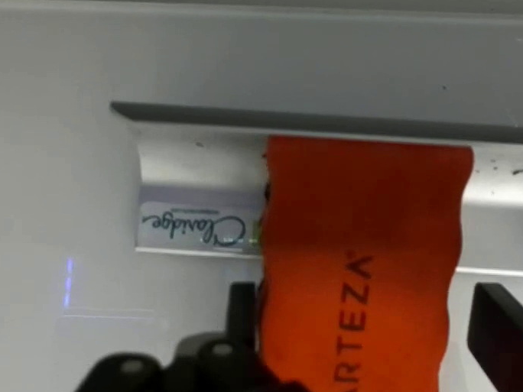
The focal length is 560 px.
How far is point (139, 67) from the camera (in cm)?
21.2
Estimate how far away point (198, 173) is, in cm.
19.1
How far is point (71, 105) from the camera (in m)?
0.213
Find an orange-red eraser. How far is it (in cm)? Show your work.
Position in the image: (362, 204)
Endpoints: (261, 282), (447, 294)
Size in the image = sqrt((447 - 261)^2 + (294 - 282)^2) = 186 px
Actual size: about 5.1 cm
Depth = focal length * actual size / size in the image = 560 * 5.1 / 186 = 15.4 cm
